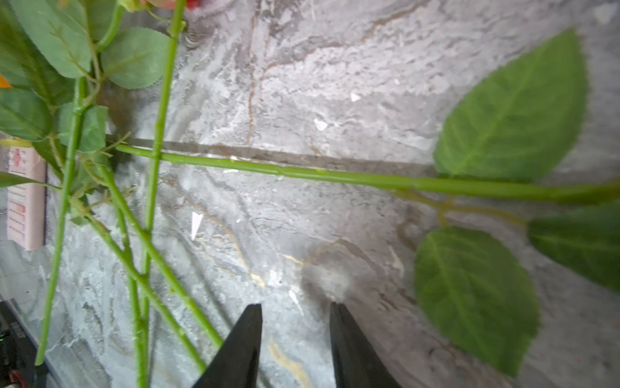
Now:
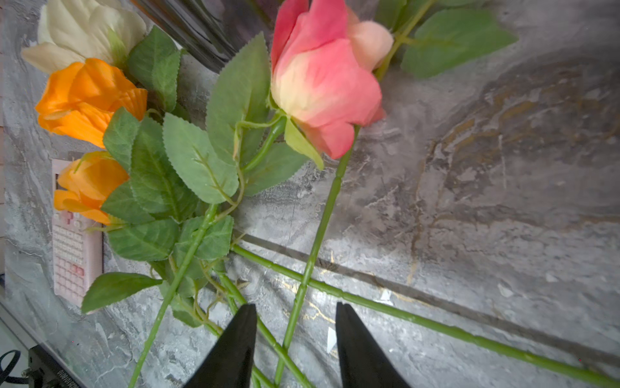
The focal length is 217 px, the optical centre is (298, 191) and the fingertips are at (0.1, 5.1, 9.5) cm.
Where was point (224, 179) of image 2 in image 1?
[78, 52]
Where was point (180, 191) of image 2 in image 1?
[51, 75]
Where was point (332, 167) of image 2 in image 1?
[192, 51]
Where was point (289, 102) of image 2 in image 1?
out of view
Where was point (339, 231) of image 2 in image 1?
[198, 110]
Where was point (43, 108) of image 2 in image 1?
out of view
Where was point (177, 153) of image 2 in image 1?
[32, 24]
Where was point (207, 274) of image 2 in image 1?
[92, 171]
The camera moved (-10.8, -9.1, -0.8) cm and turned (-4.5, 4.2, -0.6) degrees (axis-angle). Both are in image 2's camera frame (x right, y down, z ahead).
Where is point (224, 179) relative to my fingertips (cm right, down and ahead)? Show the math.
Match in image 1: (78, 52)
Lens distortion: small
Without the rotation = (78, 52) rotated by (4.5, -4.2, 0.6) degrees = (30, 10)
Parallax in x = 30 − 224 = -194 px
Pixels from centre = 30 − 298 = -268 px
Depth = (focal length × move right − pixels from centre × move ahead) / parallax = (217 × (-10.8) − (-268) × (-0.8)) / (-194) = (-2343.6 − 214.4) / (-194) = -2558 / (-194) = 13.2 cm
Right of the camera = (x − centre x) × depth / focal length = (224 − 298) × 13.2 / 217 = -4.5 cm
Down from the camera = (y − centre y) × depth / focal length = (179 − 191) × 13.2 / 217 = -0.7 cm
From the fingertips = (right, down, depth) − fingertips = (-4.5, -0.7, 13.2) − (0.1, 5.1, 9.5) = (-4.6, -5.8, 3.7) cm
Would the fingertips close on that exact spot? no
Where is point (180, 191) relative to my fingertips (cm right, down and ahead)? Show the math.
Match in image 1: (51, 75)
Lens distortion: small
Without the rotation = (51, 75) rotated by (4.5, -4.2, 0.6) degrees = (-2, 36)
Parallax in x = -2 − 180 = -182 px
Pixels from centre = -2 − 298 = -300 px
Depth = (focal length × move right − pixels from centre × move ahead) / parallax = (217 × (-10.8) − (-300) × (-0.8)) / (-182) = (-2343.6 − 240) / (-182) = -2583.6 / (-182) = 14.2 cm
Right of the camera = (x − centre x) × depth / focal length = (180 − 298) × 14.2 / 217 = -7.7 cm
Down from the camera = (y − centre y) × depth / focal length = (191 − 191) × 14.2 / 217 = 0.0 cm
From the fingertips = (right, down, depth) − fingertips = (-7.7, 0.0, 14.2) − (0.1, 5.1, 9.5) = (-7.8, -5.1, 4.7) cm
Would the fingertips close on that exact spot? no
